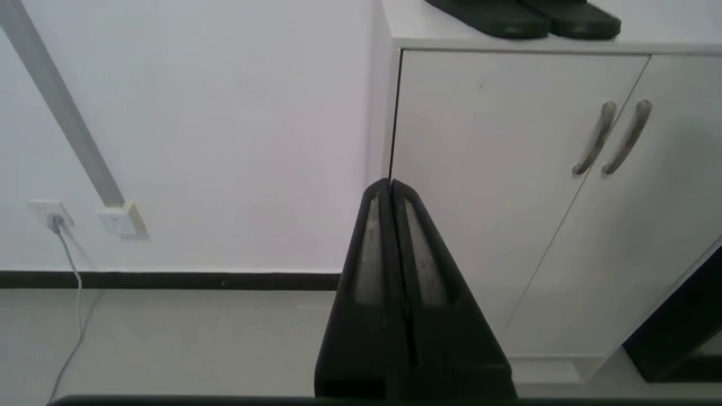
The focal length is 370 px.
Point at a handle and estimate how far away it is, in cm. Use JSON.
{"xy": [643, 112], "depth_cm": 38.0}
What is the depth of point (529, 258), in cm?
54.4
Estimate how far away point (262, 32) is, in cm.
59.3
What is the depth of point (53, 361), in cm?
83.3
